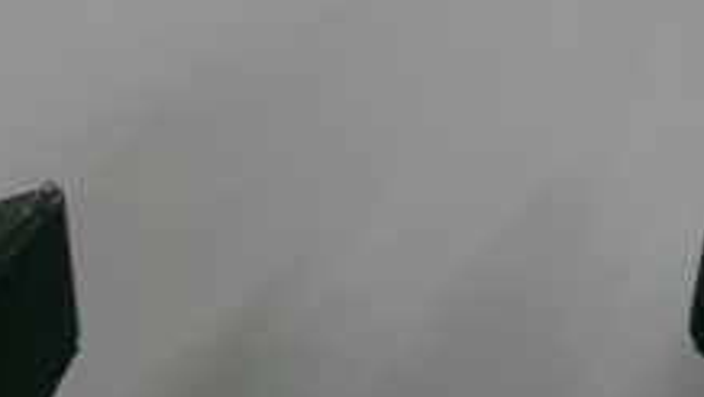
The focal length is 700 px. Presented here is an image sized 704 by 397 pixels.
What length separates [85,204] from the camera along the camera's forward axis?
0.475ft

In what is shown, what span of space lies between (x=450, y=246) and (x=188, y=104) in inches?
2.59

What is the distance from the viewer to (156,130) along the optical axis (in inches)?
5.98

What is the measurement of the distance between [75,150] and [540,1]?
0.109 metres

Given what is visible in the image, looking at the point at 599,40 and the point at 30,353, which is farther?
the point at 599,40

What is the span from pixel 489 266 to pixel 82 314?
0.257 feet

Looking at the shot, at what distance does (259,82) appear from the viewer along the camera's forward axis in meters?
0.155

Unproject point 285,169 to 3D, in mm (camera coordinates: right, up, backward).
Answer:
(-14, 6, -145)

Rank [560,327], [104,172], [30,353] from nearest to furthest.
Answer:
[30,353]
[560,327]
[104,172]

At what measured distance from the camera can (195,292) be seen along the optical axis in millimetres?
134

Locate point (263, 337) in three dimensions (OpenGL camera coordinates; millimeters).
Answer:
(-17, -25, -129)

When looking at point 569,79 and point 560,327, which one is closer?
point 560,327

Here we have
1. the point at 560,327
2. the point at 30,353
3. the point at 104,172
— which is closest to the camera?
the point at 30,353

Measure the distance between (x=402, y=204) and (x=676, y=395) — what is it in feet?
0.187

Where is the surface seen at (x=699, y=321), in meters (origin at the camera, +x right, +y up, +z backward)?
(0.046, -0.016, -0.097)

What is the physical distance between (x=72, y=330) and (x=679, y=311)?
100 millimetres

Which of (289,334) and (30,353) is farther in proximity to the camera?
(289,334)

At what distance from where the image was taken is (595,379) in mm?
122

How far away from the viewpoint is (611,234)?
133 millimetres

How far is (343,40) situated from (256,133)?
0.100 ft

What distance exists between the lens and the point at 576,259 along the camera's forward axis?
0.131m

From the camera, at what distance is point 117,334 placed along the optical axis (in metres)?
0.131

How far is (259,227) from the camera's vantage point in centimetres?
13.9
